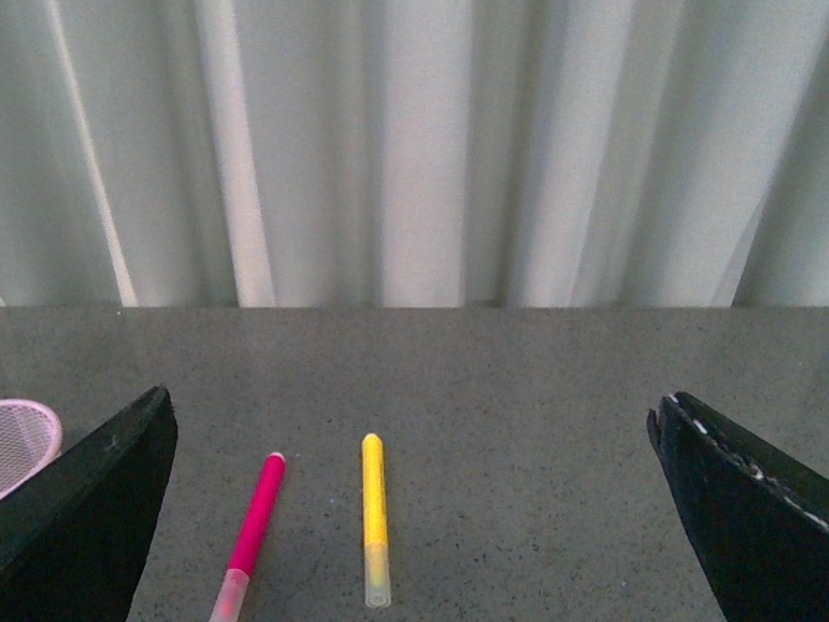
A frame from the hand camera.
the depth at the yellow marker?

Depth: 447mm.

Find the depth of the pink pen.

The camera is 367mm from the pink pen.

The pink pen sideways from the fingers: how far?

From here, 82mm left.

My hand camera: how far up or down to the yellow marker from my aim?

Target offset 270mm down.

